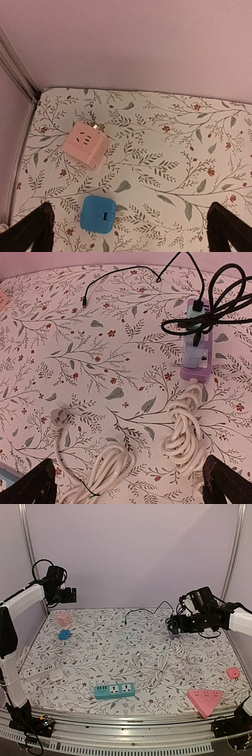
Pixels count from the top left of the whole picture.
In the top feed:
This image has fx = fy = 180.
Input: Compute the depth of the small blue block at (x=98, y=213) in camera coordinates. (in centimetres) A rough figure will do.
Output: Somewhere near 28 cm.
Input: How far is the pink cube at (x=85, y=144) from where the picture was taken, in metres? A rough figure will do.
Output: Approximately 0.29 m.
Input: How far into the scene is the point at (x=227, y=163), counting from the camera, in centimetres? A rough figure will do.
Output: Roughly 32 cm from the viewpoint.
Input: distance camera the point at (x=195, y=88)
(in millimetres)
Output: 370 mm from the camera.
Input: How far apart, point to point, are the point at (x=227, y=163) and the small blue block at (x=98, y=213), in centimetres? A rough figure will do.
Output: The distance is about 27 cm.
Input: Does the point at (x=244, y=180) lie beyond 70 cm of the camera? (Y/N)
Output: N
